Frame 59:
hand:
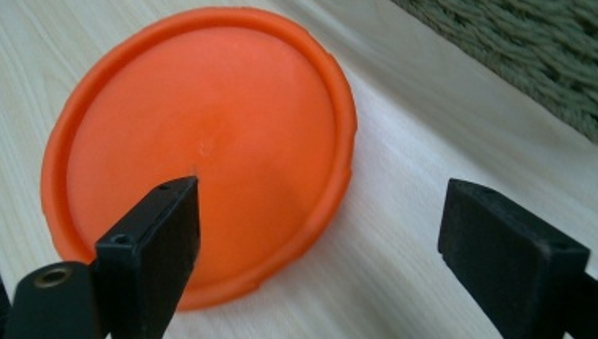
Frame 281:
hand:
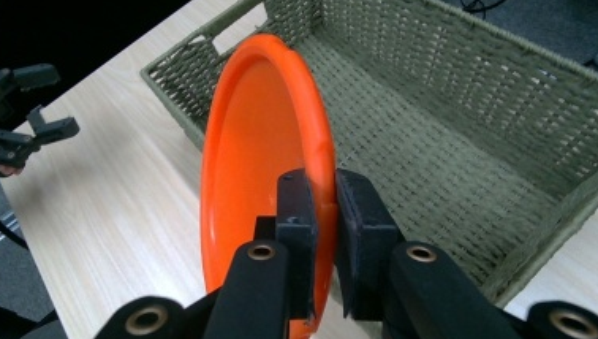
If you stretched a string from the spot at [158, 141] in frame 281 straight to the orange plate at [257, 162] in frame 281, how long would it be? distance from the spot at [158, 141] in frame 281 to the orange plate at [257, 162] in frame 281 is roughly 0.313 metres
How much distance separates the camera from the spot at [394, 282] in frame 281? The camera's distance to the spot at [394, 282] in frame 281 comes out to 0.067 metres.
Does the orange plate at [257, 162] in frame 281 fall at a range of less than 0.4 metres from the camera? Yes.
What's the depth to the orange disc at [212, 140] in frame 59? The distance from the camera to the orange disc at [212, 140] in frame 59 is 0.171 metres.
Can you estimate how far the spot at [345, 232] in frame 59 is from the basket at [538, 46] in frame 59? The estimated distance from the spot at [345, 232] in frame 59 to the basket at [538, 46] in frame 59 is 0.106 metres.
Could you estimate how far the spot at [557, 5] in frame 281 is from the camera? The spot at [557, 5] in frame 281 has a depth from the camera of 1.466 metres.
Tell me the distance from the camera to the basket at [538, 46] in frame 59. From where the picture was taken, the basket at [538, 46] in frame 59 is about 0.138 metres away.
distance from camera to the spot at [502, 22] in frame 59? The range from the camera to the spot at [502, 22] in frame 59 is 0.142 metres.
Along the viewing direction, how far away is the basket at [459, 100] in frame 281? The camera is separated from the basket at [459, 100] in frame 281 by 0.402 metres.
